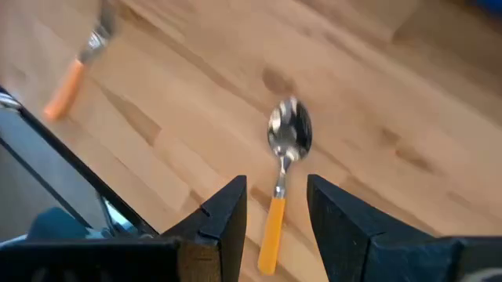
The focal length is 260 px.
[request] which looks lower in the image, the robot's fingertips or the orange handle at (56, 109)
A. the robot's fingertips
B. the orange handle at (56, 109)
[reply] A. the robot's fingertips
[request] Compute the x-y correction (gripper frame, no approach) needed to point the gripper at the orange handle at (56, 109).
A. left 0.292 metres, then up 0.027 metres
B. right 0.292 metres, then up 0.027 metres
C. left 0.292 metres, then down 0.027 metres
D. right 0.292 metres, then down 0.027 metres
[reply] C. left 0.292 metres, then down 0.027 metres
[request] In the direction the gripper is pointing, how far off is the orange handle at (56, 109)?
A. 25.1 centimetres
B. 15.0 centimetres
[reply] A. 25.1 centimetres
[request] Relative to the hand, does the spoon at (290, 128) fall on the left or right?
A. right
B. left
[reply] A. right
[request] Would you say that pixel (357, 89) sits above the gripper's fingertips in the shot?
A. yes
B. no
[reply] A. yes
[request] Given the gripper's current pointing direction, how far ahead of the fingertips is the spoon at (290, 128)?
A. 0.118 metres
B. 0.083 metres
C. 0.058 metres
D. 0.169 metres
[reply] A. 0.118 metres
